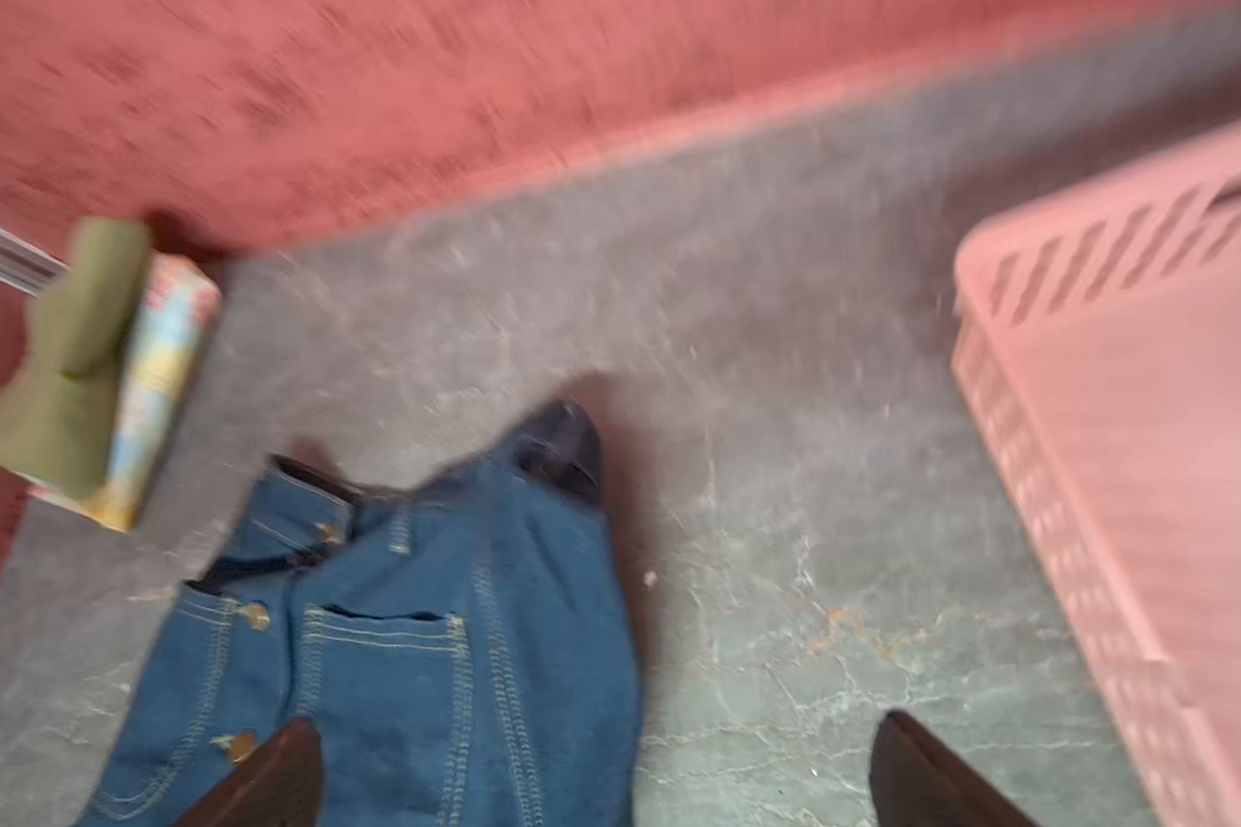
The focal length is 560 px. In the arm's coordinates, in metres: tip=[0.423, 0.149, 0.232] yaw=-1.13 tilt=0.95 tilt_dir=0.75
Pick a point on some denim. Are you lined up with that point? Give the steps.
Denim: at (416, 618)
Spot straight below the gripper: (760, 725)
Error right in the image ≈ -0.178 m
Error up in the image ≈ 0.047 m
Image right, in the arm's axes = (cos(yaw), sin(yaw)) = (cos(-1.13), sin(-1.13)) = (0.427, -0.904)
Image up, in the arm's axes = (-sin(yaw), cos(yaw)) = (0.904, 0.427)
Move = error right × image right + error up × image up = -0.178 × (0.427, -0.904) + 0.047 × (0.904, 0.427) = (-0.034, 0.181) m
Goal = tip + move = (0.423, 0.149) + (-0.034, 0.181) = (0.389, 0.330) m
Length of the move = √((-0.034)² + 0.181²) = 0.184 m
Lined up (within 0.02 m)? 0.184 ≥ 0.02, so no
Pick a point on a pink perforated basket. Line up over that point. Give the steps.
Pink perforated basket: at (1180, 346)
Spot straight below the gripper: (760, 725)
Error right in the image ≈ 0.198 m
Error up in the image ≈ 0.145 m
Image right, in the arm's axes = (cos(yaw), sin(yaw)) = (cos(-1.13), sin(-1.13)) = (0.427, -0.904)
Image up, in the arm's axes = (-sin(yaw), cos(yaw)) = (0.904, 0.427)
Move = error right × image right + error up × image up = 0.198 × (0.427, -0.904) + 0.145 × (0.904, 0.427) = (0.216, -0.117) m
Goal = tip + move = (0.423, 0.149) + (0.216, -0.117) = (0.639, 0.032) m
Length of the move = √(0.216² + (-0.117)²) = 0.246 m
Already lined up (within 0.02 m)? 0.246 ≥ 0.02, so no
